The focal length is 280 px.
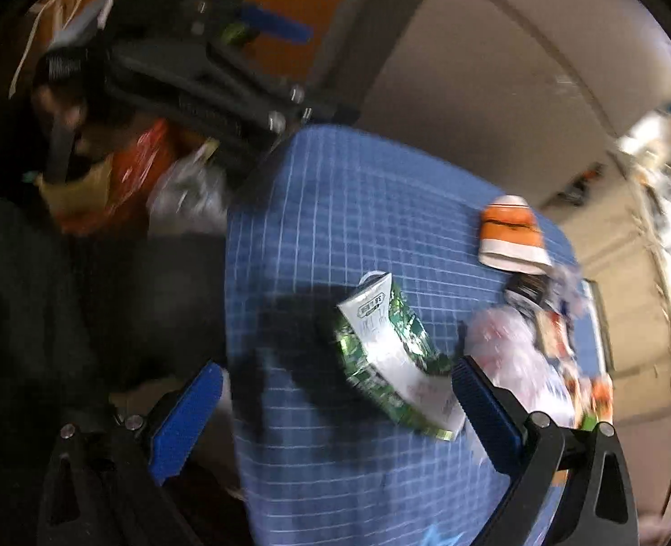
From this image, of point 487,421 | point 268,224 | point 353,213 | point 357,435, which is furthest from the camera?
point 353,213

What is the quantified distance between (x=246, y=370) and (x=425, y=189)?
0.854 ft

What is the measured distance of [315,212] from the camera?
23.0 centimetres

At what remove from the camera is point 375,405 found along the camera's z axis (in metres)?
0.179

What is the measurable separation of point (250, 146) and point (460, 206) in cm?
28.1

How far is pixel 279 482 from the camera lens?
0.136 metres

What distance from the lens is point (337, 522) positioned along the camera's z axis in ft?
0.435

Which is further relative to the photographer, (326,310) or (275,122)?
(326,310)

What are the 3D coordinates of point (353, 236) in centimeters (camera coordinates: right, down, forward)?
(1.5, -3.1, 23.3)

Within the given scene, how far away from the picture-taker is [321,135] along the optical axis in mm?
263

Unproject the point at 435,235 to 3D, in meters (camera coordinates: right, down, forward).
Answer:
(0.103, -0.040, 0.269)

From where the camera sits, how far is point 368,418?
0.568 ft

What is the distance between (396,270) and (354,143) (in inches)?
5.95

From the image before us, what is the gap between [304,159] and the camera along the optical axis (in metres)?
0.246

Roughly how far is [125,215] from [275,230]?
1.541ft

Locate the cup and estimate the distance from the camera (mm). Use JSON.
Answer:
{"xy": [511, 236], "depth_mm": 260}

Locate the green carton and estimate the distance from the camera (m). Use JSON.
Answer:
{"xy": [389, 358], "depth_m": 0.168}

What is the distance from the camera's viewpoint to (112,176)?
0.399 m

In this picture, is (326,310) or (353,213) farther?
(353,213)
